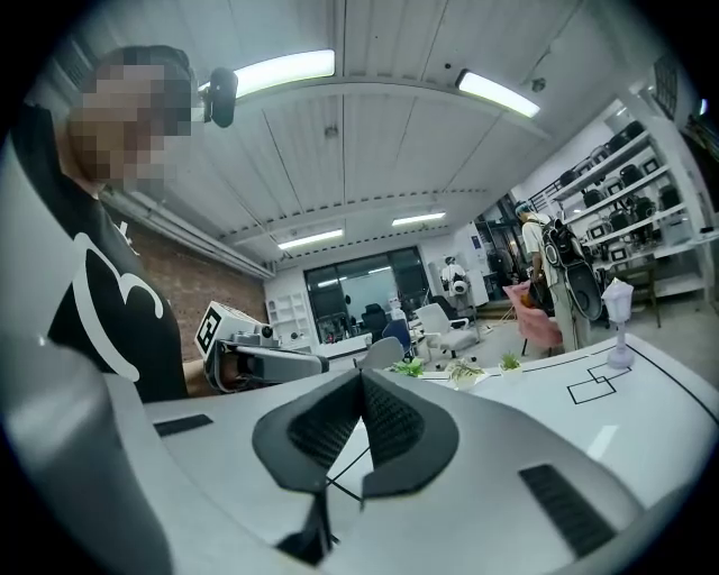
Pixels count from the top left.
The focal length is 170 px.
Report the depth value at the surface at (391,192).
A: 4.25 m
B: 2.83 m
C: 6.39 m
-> B
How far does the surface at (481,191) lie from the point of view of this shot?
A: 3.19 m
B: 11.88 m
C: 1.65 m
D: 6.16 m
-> A
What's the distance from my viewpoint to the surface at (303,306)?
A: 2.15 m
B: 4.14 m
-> B
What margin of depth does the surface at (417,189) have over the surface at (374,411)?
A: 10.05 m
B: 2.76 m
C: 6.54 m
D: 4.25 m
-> B
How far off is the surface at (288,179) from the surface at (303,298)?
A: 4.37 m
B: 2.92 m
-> B
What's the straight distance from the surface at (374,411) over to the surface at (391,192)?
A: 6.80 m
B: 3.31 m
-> B
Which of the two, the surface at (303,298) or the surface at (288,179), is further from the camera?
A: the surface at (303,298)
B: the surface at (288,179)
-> A
